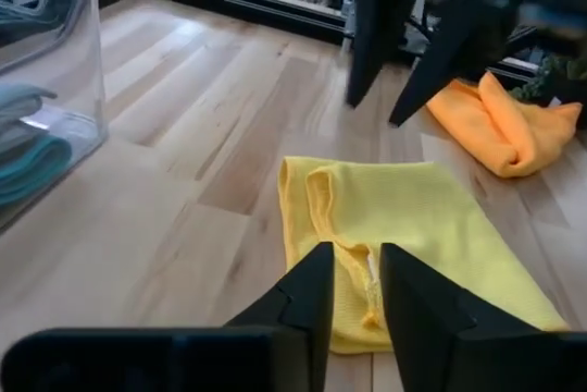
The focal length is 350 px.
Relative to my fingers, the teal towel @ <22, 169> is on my left.
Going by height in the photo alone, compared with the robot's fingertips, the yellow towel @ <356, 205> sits higher.
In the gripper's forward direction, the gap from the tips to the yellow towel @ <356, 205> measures 126 millimeters.
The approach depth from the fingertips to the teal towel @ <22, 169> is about 94 millimeters.
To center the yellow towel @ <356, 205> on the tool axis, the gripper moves 6 millimeters to the right and 30 millimeters down.
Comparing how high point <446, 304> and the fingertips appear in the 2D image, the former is lower.
